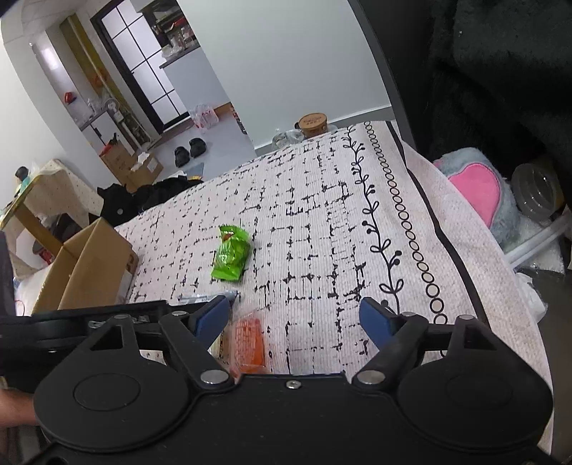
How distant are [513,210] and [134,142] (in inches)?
133.41

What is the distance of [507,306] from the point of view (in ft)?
0.401

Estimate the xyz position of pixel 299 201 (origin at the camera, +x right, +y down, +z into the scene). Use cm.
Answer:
(0.6, -3.9, 30.5)

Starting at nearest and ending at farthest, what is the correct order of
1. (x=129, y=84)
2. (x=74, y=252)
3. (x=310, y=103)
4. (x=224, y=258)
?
(x=224, y=258) → (x=74, y=252) → (x=310, y=103) → (x=129, y=84)

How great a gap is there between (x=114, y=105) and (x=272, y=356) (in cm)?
329.8

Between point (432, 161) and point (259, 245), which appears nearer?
point (432, 161)

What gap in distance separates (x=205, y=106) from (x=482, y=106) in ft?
8.042

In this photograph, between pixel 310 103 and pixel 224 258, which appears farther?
pixel 310 103

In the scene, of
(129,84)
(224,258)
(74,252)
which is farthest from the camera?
(129,84)

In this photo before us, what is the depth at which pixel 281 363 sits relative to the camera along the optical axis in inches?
7.50

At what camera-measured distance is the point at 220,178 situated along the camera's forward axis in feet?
1.357

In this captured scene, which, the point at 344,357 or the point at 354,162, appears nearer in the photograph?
the point at 344,357

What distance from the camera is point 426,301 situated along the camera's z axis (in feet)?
0.549

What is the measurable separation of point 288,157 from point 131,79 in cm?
319.6

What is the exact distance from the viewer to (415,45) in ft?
0.603

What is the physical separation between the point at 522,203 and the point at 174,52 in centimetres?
271.8

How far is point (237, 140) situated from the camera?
1.709 m

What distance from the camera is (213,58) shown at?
3.320 ft

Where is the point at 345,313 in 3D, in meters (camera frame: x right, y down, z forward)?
(0.040, 0.060, 0.198)

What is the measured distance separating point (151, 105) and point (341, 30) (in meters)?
2.636

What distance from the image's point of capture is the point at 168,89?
2.493m

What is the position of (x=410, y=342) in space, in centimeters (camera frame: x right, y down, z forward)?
(3.6, 3.2, 7.1)

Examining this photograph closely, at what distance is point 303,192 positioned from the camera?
12.25 inches
